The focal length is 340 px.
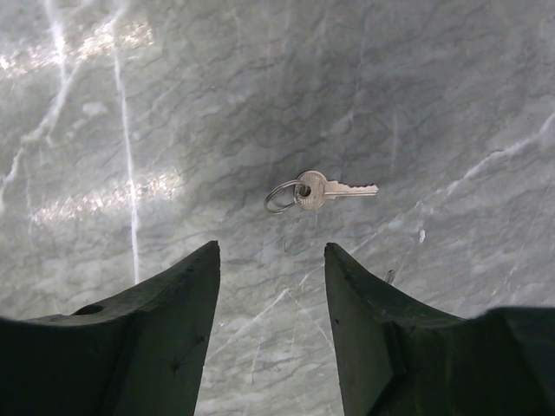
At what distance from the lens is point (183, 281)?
9.7 centimetres

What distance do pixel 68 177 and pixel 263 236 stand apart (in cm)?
9.5

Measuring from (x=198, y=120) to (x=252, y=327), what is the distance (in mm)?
131

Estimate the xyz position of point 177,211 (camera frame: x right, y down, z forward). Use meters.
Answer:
(-0.052, 0.003, 0.167)

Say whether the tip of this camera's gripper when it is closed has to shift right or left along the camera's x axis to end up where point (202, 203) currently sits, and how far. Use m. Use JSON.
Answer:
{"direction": "left", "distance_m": 0.034}

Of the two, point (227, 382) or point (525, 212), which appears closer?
point (525, 212)

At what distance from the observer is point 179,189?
0.161 meters

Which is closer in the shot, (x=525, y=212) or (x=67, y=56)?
(x=67, y=56)

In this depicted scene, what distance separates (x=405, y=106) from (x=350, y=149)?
31 millimetres

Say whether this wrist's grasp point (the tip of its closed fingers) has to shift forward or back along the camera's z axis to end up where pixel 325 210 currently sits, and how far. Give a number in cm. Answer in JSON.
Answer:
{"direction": "forward", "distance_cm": 2.8}

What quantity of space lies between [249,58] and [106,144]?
0.072 meters

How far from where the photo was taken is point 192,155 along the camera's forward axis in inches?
6.07

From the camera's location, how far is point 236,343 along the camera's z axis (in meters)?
0.217

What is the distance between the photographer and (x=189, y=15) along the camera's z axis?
0.419ft

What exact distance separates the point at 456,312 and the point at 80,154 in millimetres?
242

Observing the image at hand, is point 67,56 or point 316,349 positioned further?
point 316,349

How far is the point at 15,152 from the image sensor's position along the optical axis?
5.65 inches

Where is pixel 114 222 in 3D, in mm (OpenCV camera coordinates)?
(-83, 8, 165)

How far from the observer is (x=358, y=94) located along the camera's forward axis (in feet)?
0.493

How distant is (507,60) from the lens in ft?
0.496

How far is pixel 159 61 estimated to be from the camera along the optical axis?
5.28 inches

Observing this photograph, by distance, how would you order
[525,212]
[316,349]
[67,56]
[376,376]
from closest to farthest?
1. [376,376]
2. [67,56]
3. [525,212]
4. [316,349]

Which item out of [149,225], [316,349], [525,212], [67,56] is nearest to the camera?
[67,56]

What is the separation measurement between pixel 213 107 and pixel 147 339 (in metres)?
0.102

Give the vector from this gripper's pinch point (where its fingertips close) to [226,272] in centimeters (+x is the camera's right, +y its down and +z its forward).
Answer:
(-2.6, 1.8, 3.9)

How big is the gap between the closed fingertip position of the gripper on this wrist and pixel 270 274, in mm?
48

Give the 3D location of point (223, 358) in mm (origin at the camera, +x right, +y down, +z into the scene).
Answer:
(-40, 100, 222)
